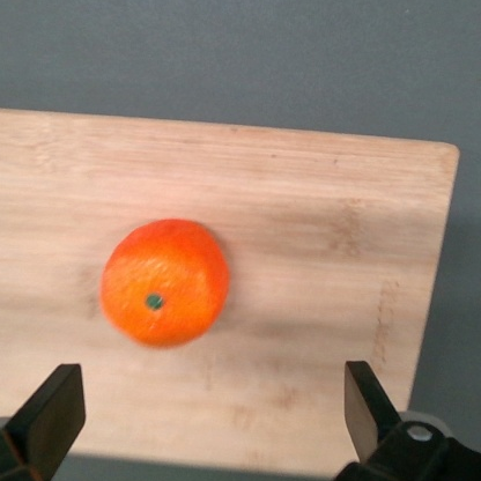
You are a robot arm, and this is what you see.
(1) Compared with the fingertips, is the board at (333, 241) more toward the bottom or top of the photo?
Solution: top
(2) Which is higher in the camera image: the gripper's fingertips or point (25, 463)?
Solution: the gripper's fingertips
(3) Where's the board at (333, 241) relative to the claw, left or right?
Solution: right
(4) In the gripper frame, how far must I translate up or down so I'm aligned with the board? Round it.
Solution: 4 centimetres up
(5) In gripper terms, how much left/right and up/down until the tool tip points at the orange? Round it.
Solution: 3 centimetres to the left, 3 centimetres up
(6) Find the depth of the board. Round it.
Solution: around 27 centimetres
